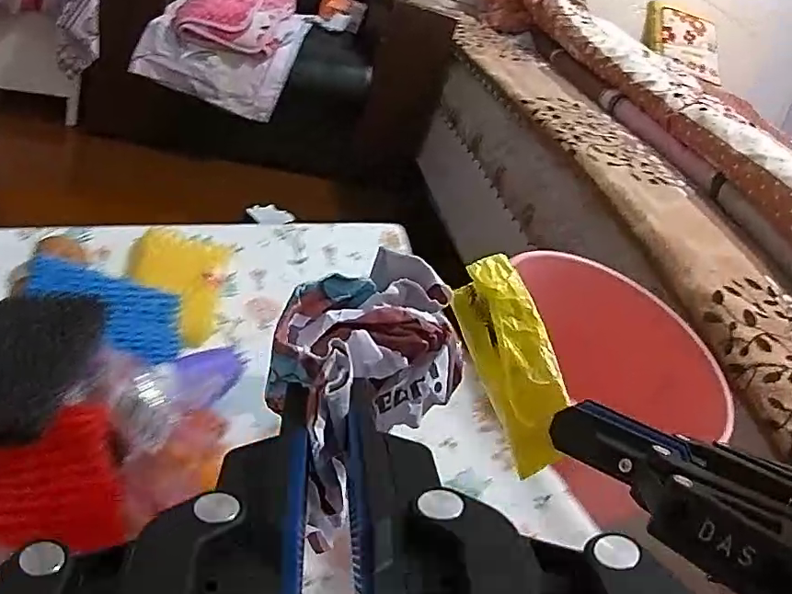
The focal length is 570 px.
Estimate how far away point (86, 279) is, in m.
0.279
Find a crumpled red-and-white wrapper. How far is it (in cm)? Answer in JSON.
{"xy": [371, 346], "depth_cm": 13.9}
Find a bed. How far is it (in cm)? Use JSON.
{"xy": [702, 185], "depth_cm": 86.3}
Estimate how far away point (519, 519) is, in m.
0.274
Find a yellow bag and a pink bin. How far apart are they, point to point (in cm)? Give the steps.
Yellow bag: pixel (509, 350), depth ~ 22.2 cm
Pink bin: pixel (628, 359), depth ~ 46.7 cm
Offset in the image plane ~ 21.1 cm
Depth offset = 46.7 - 22.2 = 24.5 cm
Straight-line distance = sqrt(offset in the image plane**2 + depth offset**2) = sqrt(21.1**2 + 24.5**2) = 32.3 cm
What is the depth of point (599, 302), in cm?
47.3
